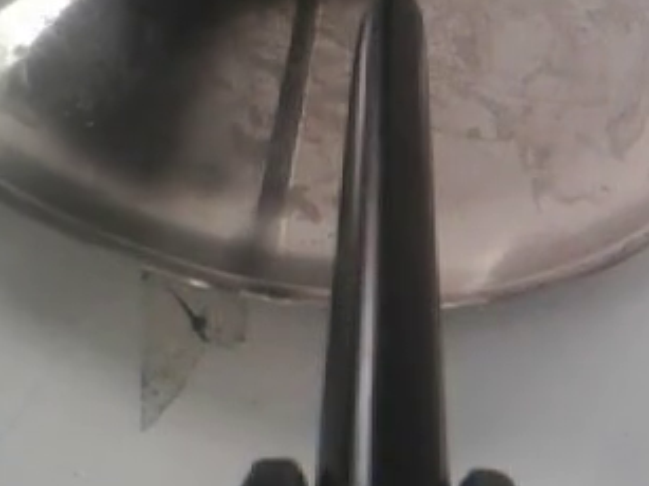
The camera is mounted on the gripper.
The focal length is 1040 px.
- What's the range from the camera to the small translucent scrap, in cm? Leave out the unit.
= 20.6
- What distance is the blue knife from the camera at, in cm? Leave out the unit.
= Blue knife not found.
